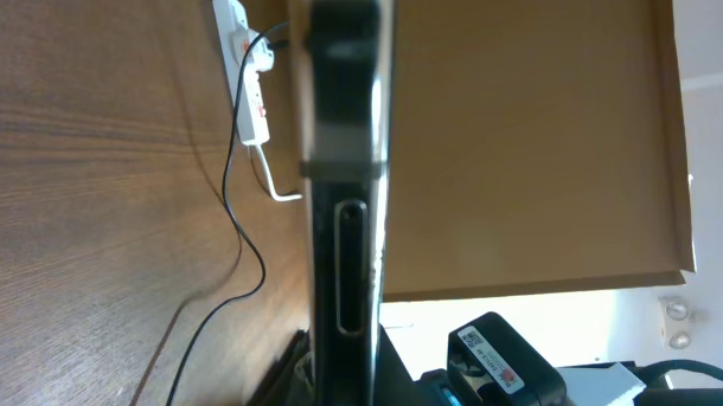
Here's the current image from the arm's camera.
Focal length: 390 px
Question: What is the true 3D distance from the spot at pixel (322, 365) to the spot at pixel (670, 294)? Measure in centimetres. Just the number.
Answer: 296.4

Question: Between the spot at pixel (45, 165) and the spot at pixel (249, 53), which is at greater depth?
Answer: spot at pixel (249, 53)

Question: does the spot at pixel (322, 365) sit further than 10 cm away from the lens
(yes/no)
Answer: No.

